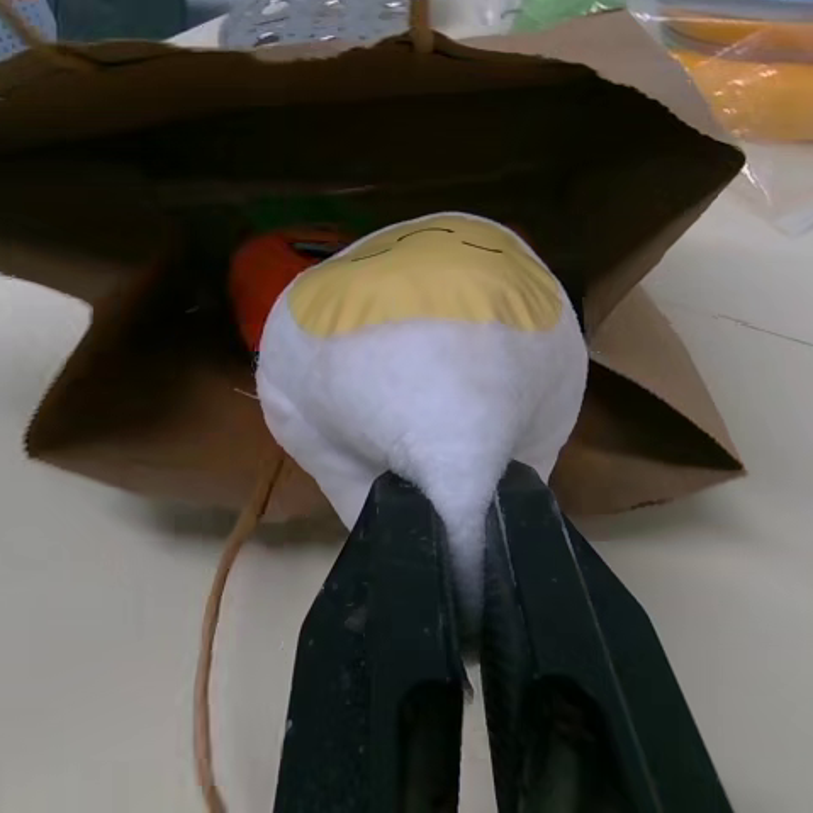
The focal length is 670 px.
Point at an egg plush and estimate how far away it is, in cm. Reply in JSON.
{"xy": [423, 355], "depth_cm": 9.3}
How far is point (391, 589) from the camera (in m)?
0.066
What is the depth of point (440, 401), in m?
0.087
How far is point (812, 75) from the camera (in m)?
0.350
